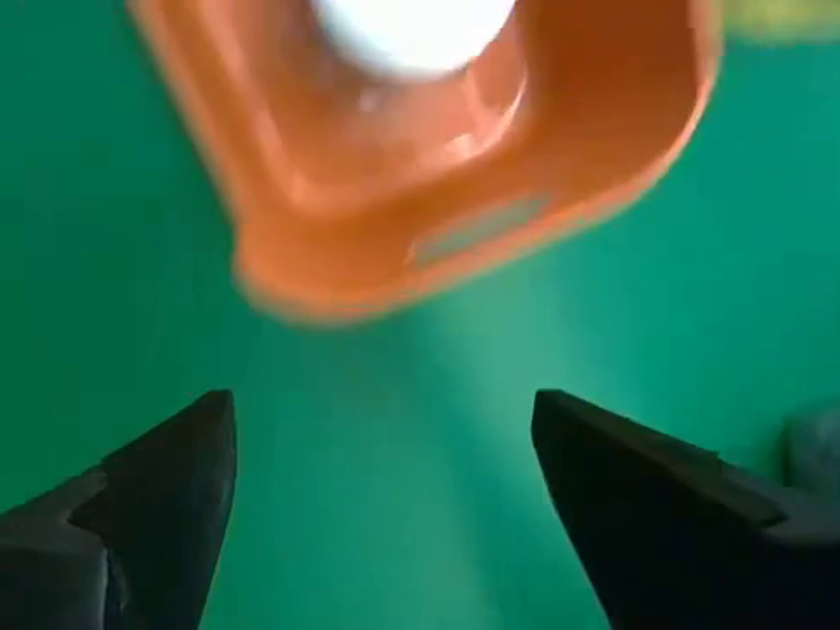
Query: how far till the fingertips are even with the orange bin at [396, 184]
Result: 138 mm
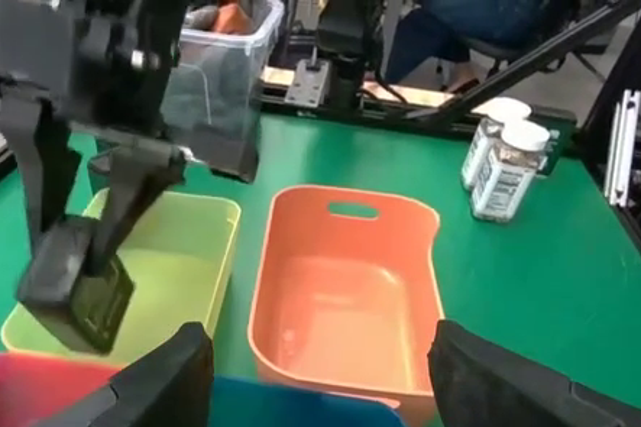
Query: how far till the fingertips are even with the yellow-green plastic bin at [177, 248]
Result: 331 mm
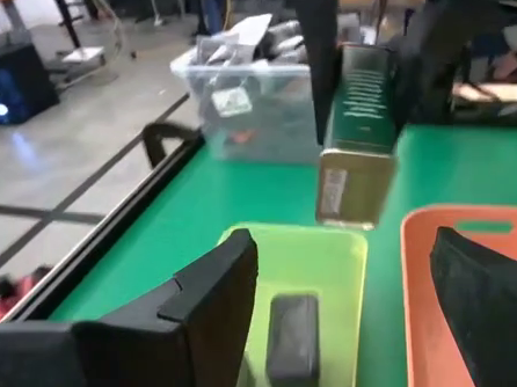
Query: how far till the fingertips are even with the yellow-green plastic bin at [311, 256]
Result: 207 mm
